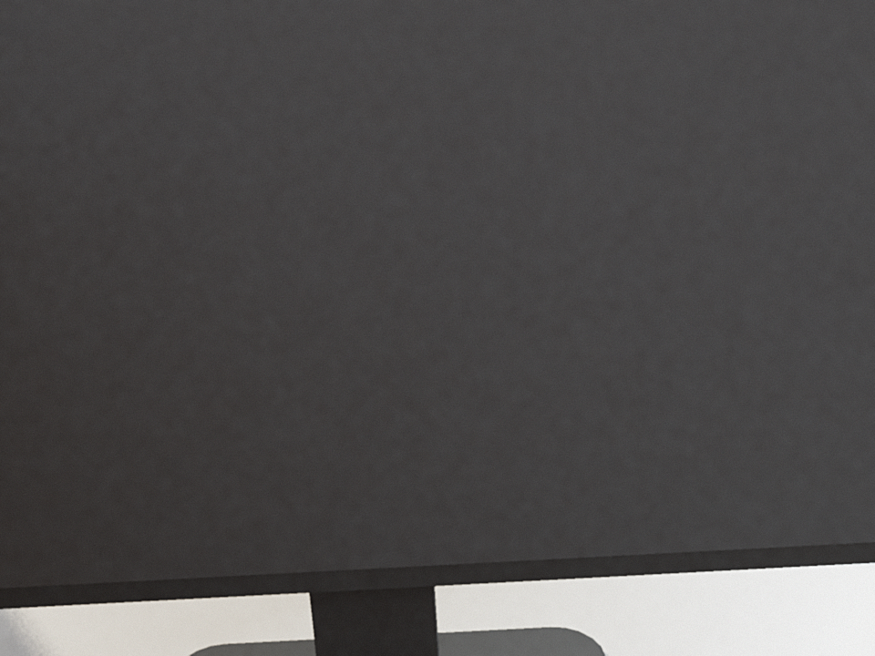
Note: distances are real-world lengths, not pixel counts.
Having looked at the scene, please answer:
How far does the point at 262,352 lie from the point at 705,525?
0.201 m

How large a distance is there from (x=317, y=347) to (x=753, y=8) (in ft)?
0.681

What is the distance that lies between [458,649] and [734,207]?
0.291 meters

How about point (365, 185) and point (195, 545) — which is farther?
point (195, 545)

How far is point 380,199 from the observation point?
512 millimetres

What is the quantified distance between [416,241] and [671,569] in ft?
0.611

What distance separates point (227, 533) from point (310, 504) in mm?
38

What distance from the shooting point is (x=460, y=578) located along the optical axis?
23.01 inches

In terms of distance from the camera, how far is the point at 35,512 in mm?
567

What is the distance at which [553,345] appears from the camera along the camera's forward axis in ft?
1.766

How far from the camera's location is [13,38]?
0.485 meters

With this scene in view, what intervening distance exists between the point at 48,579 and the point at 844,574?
424mm

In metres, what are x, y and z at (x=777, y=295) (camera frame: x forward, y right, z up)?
(0.531, 0.133, 0.013)

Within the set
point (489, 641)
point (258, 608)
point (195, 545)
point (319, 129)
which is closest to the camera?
point (319, 129)

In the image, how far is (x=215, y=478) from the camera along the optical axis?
561mm

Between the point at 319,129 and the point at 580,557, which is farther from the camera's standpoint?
the point at 580,557

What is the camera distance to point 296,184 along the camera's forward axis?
509 mm

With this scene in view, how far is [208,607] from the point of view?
0.750m

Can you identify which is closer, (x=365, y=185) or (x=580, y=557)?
(x=365, y=185)

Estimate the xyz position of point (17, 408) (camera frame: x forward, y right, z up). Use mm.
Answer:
(547, -169, -32)

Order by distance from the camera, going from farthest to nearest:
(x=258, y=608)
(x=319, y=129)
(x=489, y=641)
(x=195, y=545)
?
1. (x=258, y=608)
2. (x=489, y=641)
3. (x=195, y=545)
4. (x=319, y=129)

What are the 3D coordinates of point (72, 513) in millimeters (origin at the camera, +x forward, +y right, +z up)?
(567, -152, -77)

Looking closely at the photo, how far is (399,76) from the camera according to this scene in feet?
1.615
